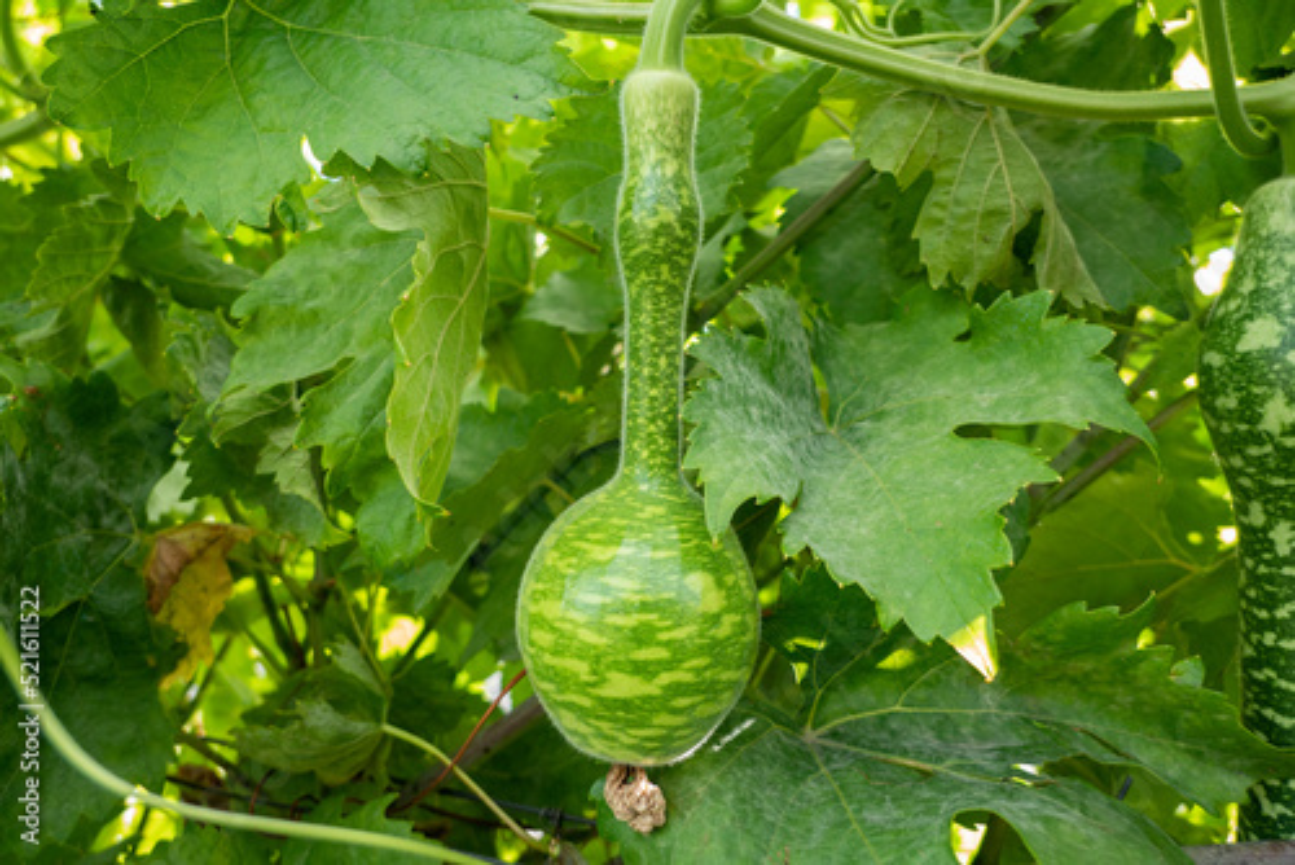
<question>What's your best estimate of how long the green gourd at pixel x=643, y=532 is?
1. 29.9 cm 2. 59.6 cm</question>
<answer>1. 29.9 cm</answer>
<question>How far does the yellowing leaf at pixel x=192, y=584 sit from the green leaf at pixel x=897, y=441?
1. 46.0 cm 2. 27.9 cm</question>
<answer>1. 46.0 cm</answer>
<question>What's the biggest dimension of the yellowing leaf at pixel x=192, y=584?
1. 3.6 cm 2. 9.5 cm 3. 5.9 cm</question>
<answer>2. 9.5 cm</answer>
